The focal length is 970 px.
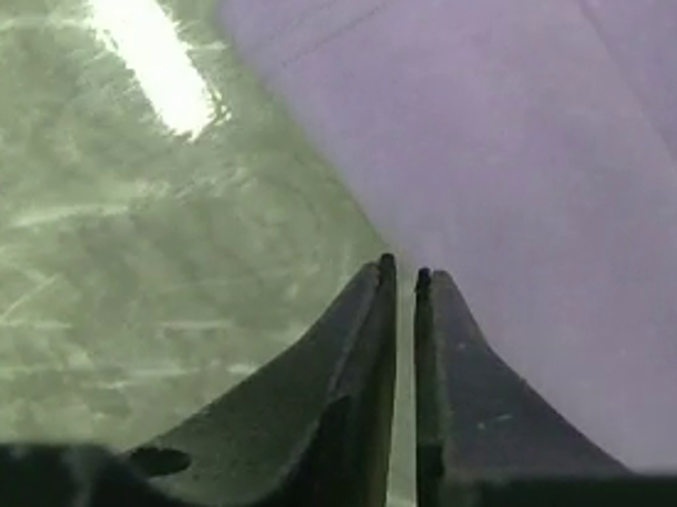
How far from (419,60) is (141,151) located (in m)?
0.07

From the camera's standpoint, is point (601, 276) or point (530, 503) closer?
point (530, 503)

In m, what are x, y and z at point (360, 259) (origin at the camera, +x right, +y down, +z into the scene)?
(0.006, 0.001, 0.232)

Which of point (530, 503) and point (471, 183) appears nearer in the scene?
point (530, 503)

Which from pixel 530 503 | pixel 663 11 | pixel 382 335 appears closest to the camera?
pixel 530 503

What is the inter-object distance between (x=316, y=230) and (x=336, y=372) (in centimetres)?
13.1

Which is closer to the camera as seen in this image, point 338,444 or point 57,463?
point 57,463

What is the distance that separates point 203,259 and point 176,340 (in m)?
0.02

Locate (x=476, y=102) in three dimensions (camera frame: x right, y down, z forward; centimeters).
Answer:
(3.2, -3.5, 21.9)

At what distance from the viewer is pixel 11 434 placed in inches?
9.84

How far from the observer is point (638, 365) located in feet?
0.77

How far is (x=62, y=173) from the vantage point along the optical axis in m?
0.23

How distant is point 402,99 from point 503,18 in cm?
3.0

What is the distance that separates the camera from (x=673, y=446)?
0.785ft

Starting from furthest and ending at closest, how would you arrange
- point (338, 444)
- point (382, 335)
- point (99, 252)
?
point (99, 252), point (382, 335), point (338, 444)

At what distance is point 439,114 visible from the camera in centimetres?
22.1

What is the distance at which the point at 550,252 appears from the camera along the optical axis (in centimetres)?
22.8

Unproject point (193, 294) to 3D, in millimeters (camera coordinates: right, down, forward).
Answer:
(-34, 9, 237)

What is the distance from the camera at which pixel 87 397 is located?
24.6cm

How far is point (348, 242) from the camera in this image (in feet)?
0.76

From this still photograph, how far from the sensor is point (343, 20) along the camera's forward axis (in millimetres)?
216

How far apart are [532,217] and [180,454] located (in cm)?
15.8
